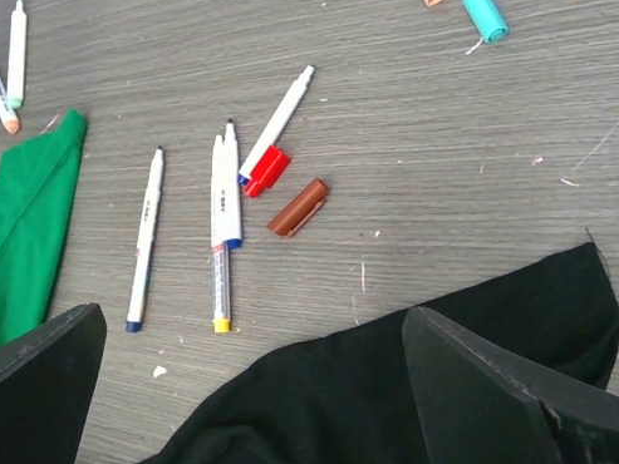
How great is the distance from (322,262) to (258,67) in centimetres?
14.0

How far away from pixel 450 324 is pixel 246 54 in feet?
0.941

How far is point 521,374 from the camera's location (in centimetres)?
9.6

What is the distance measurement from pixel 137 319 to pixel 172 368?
0.042 meters

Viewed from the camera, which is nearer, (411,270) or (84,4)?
(411,270)

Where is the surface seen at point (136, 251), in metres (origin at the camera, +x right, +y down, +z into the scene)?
(-0.123, 0.014, 0.377)

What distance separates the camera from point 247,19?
0.370 metres

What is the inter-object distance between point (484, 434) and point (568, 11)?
0.826ft

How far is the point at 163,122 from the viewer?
38.8cm

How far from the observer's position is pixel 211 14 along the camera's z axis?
0.386 meters

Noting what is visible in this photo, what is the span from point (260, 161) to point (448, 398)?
0.779 ft

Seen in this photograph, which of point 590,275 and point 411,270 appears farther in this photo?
point 411,270

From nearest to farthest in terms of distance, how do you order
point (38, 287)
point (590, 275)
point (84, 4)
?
point (590, 275) < point (38, 287) < point (84, 4)

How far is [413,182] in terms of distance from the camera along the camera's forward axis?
29.9 cm

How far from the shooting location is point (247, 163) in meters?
0.340

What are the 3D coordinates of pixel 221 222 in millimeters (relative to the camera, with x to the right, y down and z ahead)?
(-56, -6, 339)

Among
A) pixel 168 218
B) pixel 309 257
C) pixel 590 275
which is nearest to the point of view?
pixel 590 275

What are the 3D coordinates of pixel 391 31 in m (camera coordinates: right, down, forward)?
(0.046, -0.115, 0.322)

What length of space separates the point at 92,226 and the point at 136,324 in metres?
0.093

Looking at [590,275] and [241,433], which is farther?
[241,433]

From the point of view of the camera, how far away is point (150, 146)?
39.0 cm

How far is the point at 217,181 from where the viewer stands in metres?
0.348

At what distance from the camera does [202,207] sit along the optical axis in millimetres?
358
